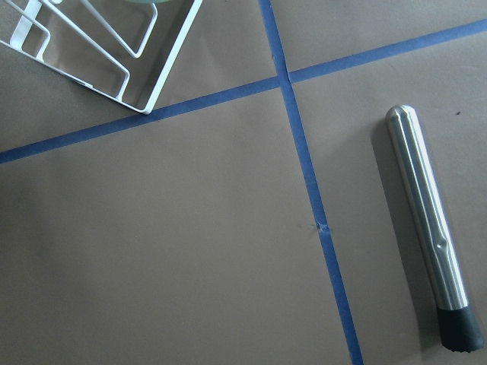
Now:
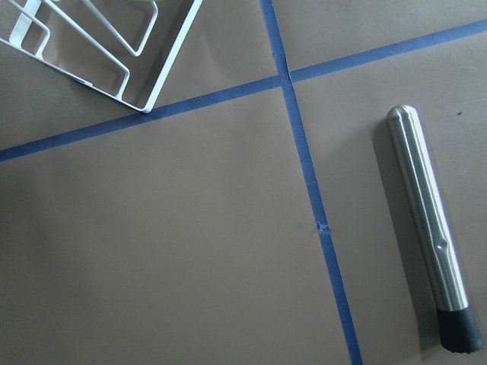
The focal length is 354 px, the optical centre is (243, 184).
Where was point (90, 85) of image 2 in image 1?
[91, 87]
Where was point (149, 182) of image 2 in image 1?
[149, 182]
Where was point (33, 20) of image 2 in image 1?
[33, 23]
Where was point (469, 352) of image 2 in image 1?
[469, 351]
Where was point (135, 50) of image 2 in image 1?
[135, 52]
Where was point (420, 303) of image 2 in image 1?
[420, 303]
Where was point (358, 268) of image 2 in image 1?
[358, 267]
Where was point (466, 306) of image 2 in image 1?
[465, 305]
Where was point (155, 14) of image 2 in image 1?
[155, 16]
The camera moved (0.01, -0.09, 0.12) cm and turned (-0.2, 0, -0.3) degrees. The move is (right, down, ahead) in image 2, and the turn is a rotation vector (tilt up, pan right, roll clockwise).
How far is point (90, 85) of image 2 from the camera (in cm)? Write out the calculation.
Match in image 1: (91, 87)
Lens distortion: small
Without the rotation = (91, 87) rotated by (0.2, 0, 0.3) degrees = (91, 85)
Disparity in x = 91 − 90 = 1 px, too small to triangulate
Depth ≈ 30.3 cm
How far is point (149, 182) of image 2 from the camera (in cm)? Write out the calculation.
Match in image 1: (149, 182)
Lens distortion: small
Without the rotation = (149, 182) rotated by (0.2, 0, 0.3) degrees = (149, 180)
Disparity in y = 180 − 182 = -2 px, too small to triangulate
Depth ≈ 31.1 cm
